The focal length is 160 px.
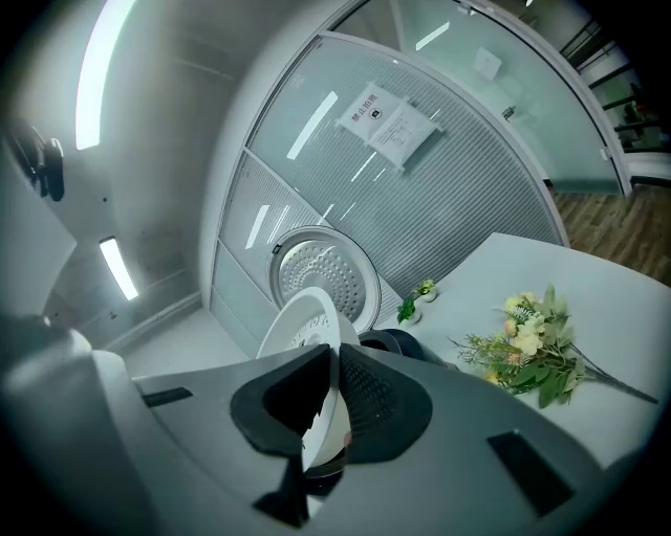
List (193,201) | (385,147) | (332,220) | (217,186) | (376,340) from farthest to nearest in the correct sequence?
1. (193,201)
2. (217,186)
3. (332,220)
4. (385,147)
5. (376,340)

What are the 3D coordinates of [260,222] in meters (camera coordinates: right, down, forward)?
(-0.636, -0.395, 1.275)

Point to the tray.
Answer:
(305, 328)

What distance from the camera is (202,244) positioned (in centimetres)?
188.8

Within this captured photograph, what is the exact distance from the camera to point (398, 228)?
86.0 centimetres

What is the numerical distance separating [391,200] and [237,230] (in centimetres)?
145.9

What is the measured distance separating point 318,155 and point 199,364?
12.387ft

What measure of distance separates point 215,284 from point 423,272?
274.2cm

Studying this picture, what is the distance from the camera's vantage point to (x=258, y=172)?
43.19 inches

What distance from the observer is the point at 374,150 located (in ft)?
2.429

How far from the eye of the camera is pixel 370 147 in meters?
0.742

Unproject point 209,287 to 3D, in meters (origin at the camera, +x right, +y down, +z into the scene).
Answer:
(-2.133, 0.336, 2.289)

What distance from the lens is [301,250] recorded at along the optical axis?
1.069ft

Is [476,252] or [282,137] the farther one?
[282,137]

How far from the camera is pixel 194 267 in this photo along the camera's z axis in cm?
229.5

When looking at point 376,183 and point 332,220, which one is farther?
point 332,220

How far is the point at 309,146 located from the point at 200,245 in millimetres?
2164

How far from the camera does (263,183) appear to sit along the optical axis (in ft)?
3.661
